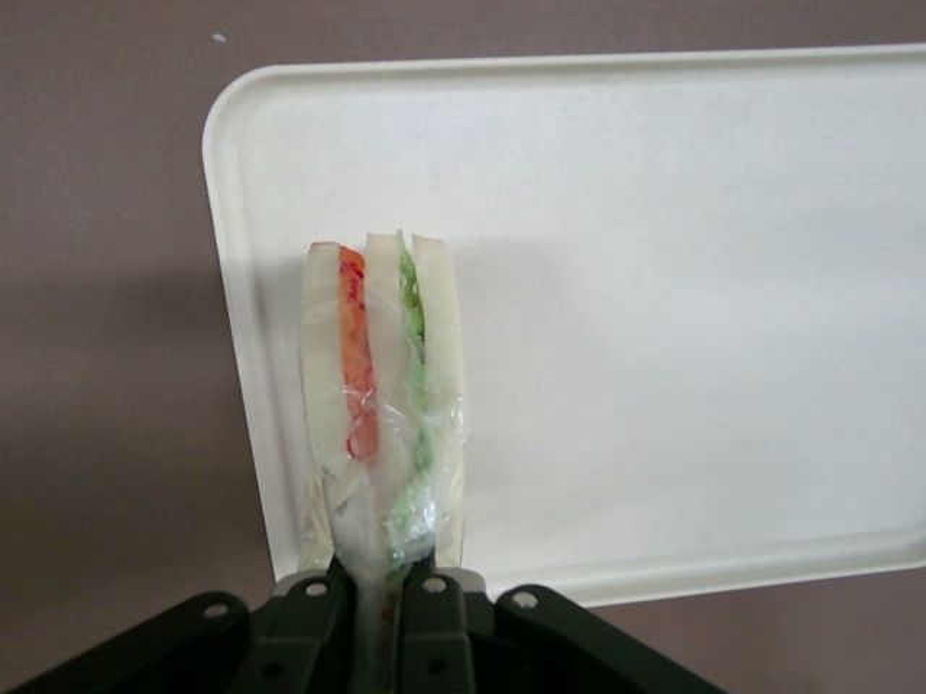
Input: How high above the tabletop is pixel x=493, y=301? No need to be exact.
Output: 0 mm
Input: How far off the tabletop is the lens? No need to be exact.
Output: 258 mm
